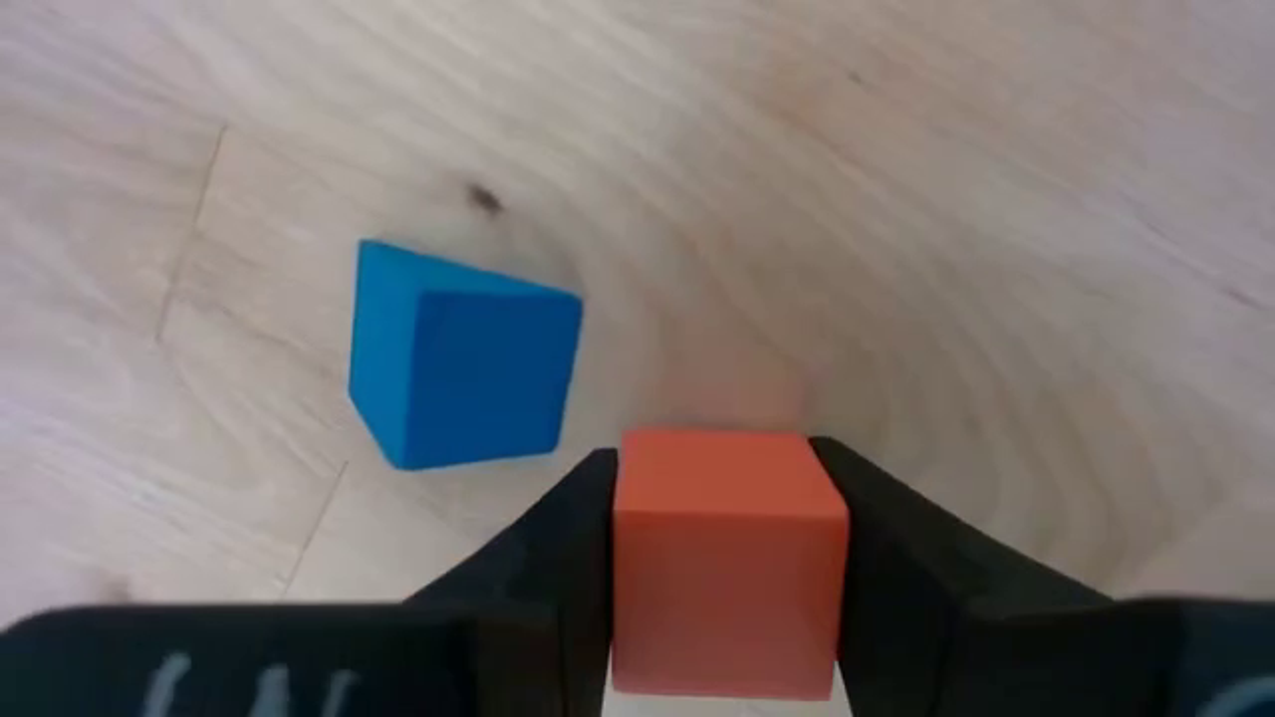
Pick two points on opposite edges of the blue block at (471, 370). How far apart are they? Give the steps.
Actual span ≈ 3.4 cm
Opposite edges: (354, 347), (567, 389)
Span in the image = sqrt((567 - 354)^2 + (389 - 347)^2) = 217 px
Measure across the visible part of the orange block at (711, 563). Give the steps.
Actual span ≈ 2.8 cm
Opposite edges: (614, 560), (843, 568)
Span in the image = sqrt((843 - 614)^2 + (568 - 560)^2) = 229 px
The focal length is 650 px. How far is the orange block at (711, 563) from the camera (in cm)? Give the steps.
Distance from the camera = focal length * actual span / span in the image = 650 * 2.8 / 229 = 7.9 cm
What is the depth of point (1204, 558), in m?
0.096
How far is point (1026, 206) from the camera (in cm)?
8.5
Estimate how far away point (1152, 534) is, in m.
0.097
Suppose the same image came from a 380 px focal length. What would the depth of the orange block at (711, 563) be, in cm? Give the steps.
Distance from the camera = focal length * actual span / span in the image = 380 * 2.8 / 229 = 4.6 cm
